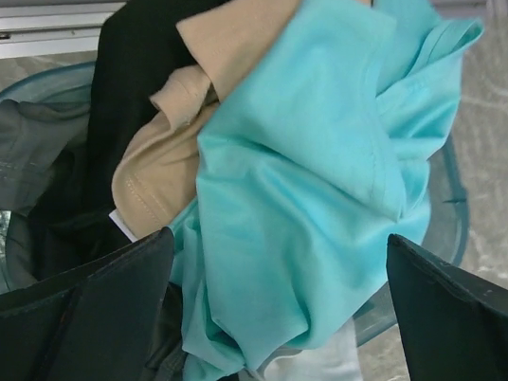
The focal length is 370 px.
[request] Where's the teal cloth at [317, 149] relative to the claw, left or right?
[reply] I'd say right.
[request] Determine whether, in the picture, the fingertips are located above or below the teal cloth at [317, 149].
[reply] The fingertips appear below the teal cloth at [317, 149] in the picture.
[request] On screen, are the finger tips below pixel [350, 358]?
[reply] No.
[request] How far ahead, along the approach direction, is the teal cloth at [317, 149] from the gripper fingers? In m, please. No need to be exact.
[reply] 0.07 metres ahead.
